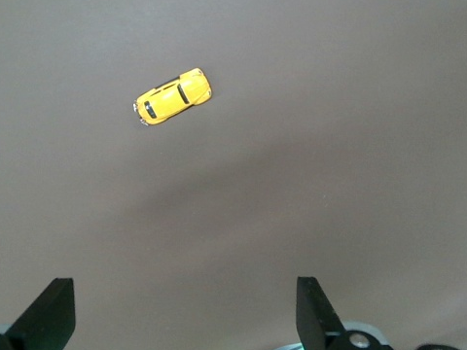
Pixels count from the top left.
Question: Hey, how wide's the yellow beetle car?
[A] 76 mm
[B] 45 mm
[C] 27 mm
Answer: [B] 45 mm

Question: Estimate depth: the yellow beetle car.
[A] 516 mm
[B] 259 mm
Answer: [A] 516 mm

Question: Roughly how long would you say the yellow beetle car is?
[A] 421 mm
[B] 105 mm
[C] 53 mm
[D] 211 mm
Answer: [B] 105 mm

